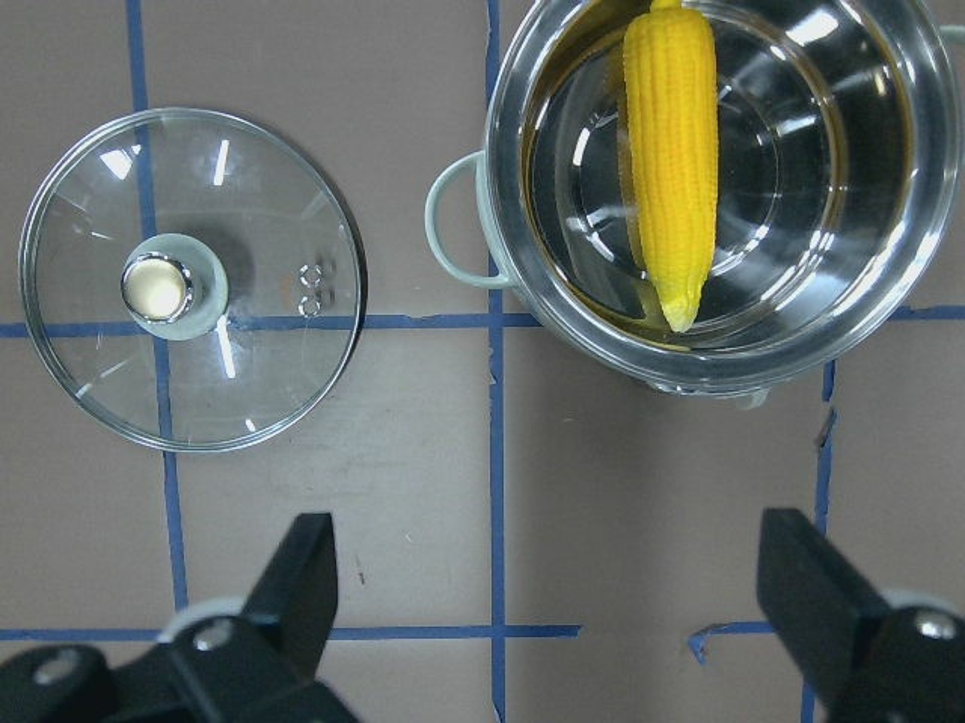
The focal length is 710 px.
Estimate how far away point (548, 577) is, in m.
0.528
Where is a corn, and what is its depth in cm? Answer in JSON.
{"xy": [668, 44], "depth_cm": 38.7}
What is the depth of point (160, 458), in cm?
51.5
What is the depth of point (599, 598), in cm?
53.1
